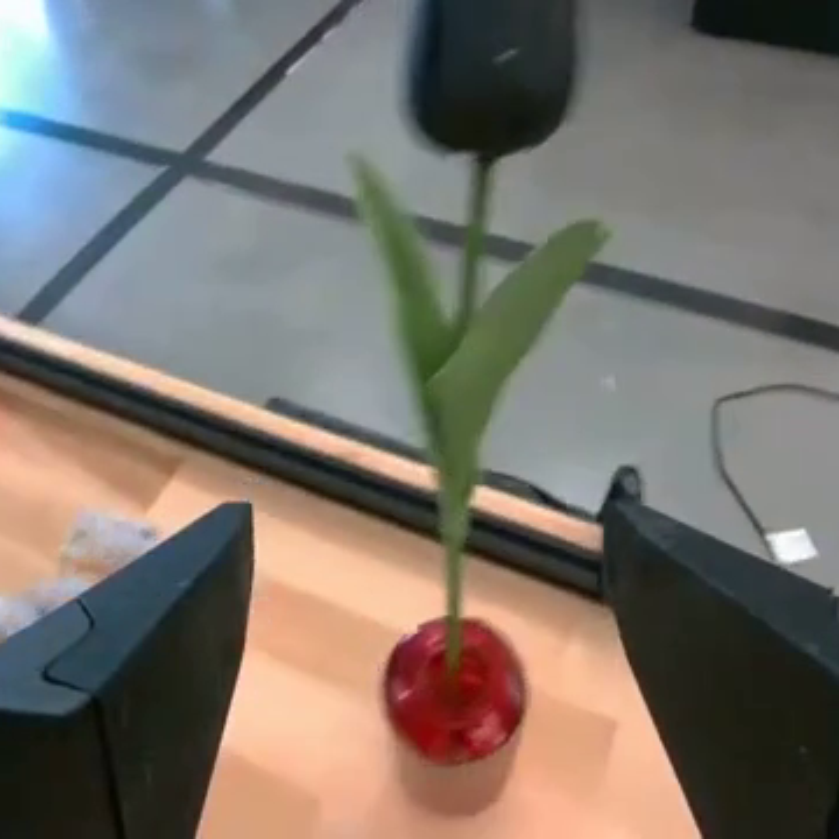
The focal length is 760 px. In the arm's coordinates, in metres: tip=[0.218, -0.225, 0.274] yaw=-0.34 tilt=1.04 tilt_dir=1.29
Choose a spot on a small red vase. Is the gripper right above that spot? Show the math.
Small red vase: pixel (453, 691)
Spot straight below the gripper: below the picture
Gap right in the picture ≈ -0.003 m
Gap up in the picture ≈ 0.035 m
Picture right, in the arm's axes = (cos(yaw), sin(yaw)) = (cos(-0.34), sin(-0.34)) = (0.943, -0.333)
Picture up, in the arm's axes = (-sin(yaw), cos(yaw)) = (0.333, 0.943)
Move = gap right × picture right + gap up × picture up = -0.003 × (0.943, -0.333) + 0.035 × (0.333, 0.943) = (0.009, 0.034) m
Goal = tip + move = (0.218, -0.225) + (0.009, 0.034) = (0.227, -0.191) m
Distance to move = √(0.009² + 0.034²) = 0.035 m
Lined up (within 0.02 m)? 0.035 ≥ 0.02, so no
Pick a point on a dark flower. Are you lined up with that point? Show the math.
Dark flower: pixel (490, 66)
Spot straight below the gripper: below the picture
Gap right in the picture ≈ 0.013 m
Gap up in the picture ≈ 0.082 m
Picture right, in the arm's axes = (cos(yaw), sin(yaw)) = (cos(-0.34), sin(-0.34)) = (0.943, -0.333)
Picture up, in the arm's axes = (-sin(yaw), cos(yaw)) = (0.333, 0.943)
Move = gap right × picture right + gap up × picture up = 0.013 × (0.943, -0.333) + 0.082 × (0.333, 0.943) = (0.040, 0.073) m
Goal = tip + move = (0.218, -0.225) + (0.040, 0.073) = (0.258, -0.152) m
Distance to move = √(0.040² + 0.073²) = 0.083 m
Lined up (within 0.02 m)? 0.083 ≥ 0.02, so no
